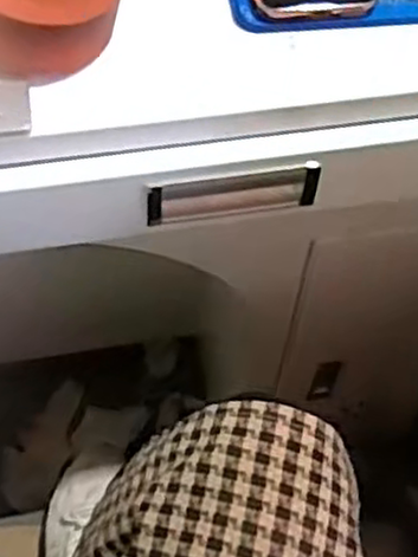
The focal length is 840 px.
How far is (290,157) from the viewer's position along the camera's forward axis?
0.508 metres

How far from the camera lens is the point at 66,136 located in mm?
465

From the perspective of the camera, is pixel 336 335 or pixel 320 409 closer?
pixel 336 335

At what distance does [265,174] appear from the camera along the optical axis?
0.510 metres

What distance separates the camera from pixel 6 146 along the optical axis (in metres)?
0.459

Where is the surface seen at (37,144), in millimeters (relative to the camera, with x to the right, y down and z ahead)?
(-96, -75, 461)

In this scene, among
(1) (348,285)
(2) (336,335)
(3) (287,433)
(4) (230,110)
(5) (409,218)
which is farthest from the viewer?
(2) (336,335)

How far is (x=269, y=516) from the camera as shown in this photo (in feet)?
1.386

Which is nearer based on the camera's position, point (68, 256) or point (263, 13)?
point (263, 13)

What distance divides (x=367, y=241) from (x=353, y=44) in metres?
0.160

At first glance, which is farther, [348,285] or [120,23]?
[348,285]

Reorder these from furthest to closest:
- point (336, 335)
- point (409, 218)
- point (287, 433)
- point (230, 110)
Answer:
point (336, 335) → point (409, 218) → point (230, 110) → point (287, 433)

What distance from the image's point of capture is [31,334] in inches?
43.02

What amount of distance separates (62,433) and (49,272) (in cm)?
20.8

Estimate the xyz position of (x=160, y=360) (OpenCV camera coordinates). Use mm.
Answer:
(-64, 106, 1115)

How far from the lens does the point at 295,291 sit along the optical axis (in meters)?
0.665

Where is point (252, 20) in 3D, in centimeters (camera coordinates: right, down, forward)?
(2.8, -16.3, 51.4)

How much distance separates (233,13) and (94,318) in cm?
66.2

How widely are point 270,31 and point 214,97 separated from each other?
2.44 inches

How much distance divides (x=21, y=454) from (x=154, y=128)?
2.300ft

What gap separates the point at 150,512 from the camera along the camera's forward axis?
0.437m

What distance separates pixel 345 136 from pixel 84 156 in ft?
0.521

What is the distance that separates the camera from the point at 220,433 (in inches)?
17.60
